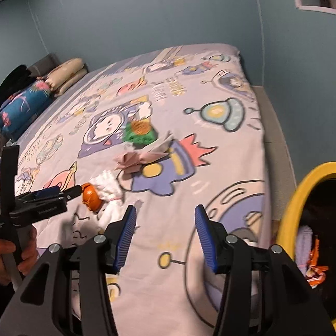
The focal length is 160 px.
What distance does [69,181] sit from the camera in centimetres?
37.5

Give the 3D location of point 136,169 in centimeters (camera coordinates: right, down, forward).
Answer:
(-6.6, 0.4, 33.2)

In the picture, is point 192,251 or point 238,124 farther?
point 238,124

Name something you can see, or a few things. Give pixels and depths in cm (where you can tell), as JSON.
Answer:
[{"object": "blue patterned bolster", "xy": [24, 106]}, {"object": "peel", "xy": [91, 198], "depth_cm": 28.1}, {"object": "yellow-rimmed bin", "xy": [292, 207], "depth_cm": 14.3}]

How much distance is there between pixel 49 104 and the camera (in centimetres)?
120.4

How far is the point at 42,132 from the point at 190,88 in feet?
2.88

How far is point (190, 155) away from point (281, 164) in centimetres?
74.8

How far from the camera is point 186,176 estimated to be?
29.3 cm

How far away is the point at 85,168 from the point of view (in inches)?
15.36

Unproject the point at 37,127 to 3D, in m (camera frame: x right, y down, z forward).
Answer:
(-0.987, -0.312, 0.871)

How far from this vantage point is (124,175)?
0.34m

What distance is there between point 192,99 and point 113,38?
1.60 m

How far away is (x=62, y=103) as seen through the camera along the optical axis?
1.00 meters

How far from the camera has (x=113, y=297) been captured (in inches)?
6.89

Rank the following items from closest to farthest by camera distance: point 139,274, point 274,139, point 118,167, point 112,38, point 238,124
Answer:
point 139,274
point 118,167
point 238,124
point 274,139
point 112,38

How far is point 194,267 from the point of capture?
0.618 feet

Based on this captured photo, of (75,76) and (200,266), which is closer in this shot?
(200,266)

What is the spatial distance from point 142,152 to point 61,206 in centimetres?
20.3
